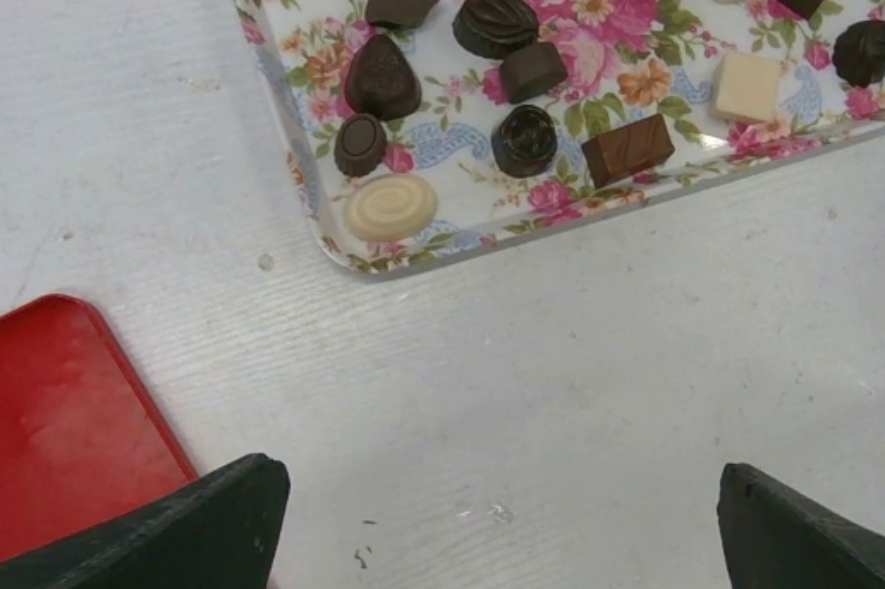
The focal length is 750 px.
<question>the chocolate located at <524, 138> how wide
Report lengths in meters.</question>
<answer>Looks like 0.027 meters.</answer>
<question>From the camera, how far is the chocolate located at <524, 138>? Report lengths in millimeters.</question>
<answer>Depth: 308 millimeters.</answer>
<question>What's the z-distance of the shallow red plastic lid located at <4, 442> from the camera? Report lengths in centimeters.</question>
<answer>Around 28.8 centimeters.</answer>
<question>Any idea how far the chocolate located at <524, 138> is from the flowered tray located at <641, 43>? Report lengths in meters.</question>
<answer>Roughly 0.076 meters.</answer>
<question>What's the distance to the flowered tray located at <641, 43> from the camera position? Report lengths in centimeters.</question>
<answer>Its depth is about 33.1 centimeters.</answer>
